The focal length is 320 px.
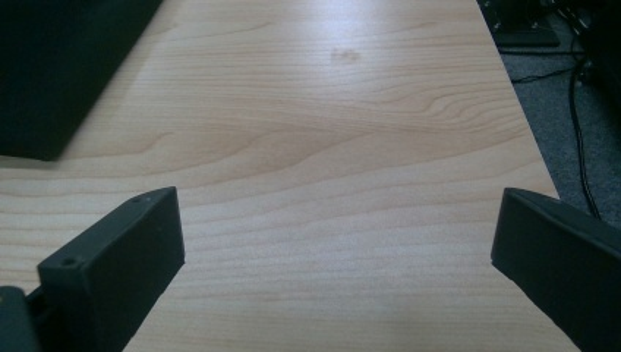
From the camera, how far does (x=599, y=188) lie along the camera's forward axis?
89.4 cm

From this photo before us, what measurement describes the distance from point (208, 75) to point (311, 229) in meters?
0.118

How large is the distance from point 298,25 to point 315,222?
0.144 m

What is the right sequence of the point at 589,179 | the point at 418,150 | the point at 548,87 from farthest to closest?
the point at 548,87, the point at 589,179, the point at 418,150

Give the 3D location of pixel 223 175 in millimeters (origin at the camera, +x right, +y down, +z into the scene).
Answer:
(-44, 0, 161)

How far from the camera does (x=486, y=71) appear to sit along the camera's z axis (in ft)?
0.640

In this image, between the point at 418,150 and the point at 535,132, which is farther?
the point at 535,132

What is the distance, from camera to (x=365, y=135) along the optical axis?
172 millimetres

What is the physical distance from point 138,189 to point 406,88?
0.157 meters

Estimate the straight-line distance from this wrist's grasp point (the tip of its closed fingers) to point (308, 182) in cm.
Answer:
4.7

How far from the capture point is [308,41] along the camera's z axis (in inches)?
8.29

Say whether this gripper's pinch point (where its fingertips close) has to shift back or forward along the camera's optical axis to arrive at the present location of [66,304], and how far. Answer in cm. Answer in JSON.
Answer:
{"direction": "back", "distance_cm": 5.8}

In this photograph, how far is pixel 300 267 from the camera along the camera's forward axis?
13.7 cm

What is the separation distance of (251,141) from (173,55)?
90 mm

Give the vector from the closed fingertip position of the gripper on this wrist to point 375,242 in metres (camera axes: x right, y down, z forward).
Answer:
(0.021, 0.023, 0.030)

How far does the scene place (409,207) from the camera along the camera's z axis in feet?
0.495

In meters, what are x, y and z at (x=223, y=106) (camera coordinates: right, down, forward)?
(-0.050, -0.040, 0.184)

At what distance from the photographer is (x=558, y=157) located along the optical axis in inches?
37.34

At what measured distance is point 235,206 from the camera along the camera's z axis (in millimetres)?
152

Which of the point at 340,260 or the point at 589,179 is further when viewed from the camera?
the point at 589,179

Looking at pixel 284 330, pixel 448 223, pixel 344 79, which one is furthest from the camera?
pixel 344 79

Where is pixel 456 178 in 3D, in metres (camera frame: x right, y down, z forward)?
(0.073, 0.001, 0.158)

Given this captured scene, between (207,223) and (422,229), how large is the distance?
0.099 m

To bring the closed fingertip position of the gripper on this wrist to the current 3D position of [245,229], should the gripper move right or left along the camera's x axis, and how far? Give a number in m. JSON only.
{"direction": "left", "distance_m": 0.038}

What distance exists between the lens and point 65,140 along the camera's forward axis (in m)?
0.173

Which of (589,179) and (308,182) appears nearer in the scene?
(308,182)

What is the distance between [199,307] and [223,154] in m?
0.075
